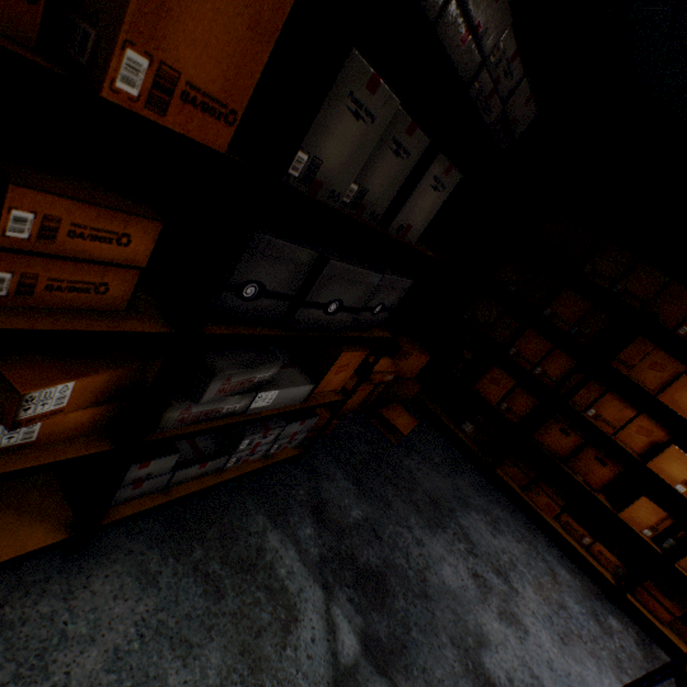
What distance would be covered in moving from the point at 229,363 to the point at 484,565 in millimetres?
2248

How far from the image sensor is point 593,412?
132 inches

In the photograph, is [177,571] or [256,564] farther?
[256,564]

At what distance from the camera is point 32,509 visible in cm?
123

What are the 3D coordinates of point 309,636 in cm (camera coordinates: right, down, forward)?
(-14, 115, 156)

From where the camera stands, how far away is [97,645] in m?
1.15

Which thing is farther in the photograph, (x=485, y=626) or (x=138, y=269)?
(x=485, y=626)

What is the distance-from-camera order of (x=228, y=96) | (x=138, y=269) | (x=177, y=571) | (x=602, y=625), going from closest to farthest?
(x=228, y=96), (x=138, y=269), (x=177, y=571), (x=602, y=625)

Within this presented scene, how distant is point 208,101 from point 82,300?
0.47 m

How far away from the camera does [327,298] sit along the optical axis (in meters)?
1.39

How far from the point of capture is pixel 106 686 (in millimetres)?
1087

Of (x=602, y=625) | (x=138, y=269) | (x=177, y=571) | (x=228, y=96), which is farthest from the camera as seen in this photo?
(x=602, y=625)

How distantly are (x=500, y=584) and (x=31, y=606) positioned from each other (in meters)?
2.48

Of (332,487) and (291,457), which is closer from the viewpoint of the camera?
(291,457)

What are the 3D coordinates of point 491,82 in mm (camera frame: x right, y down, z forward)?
(449, -802, 1305)

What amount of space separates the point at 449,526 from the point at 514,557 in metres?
0.59

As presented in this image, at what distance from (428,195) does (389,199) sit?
212 mm

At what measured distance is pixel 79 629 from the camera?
3.78 feet

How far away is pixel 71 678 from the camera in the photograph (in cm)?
106

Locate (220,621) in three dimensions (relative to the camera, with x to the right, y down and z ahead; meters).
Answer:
(-0.44, 1.00, 1.41)

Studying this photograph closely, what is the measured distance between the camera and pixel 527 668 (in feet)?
6.90

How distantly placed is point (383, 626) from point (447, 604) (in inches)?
20.1

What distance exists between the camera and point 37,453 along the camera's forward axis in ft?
3.13
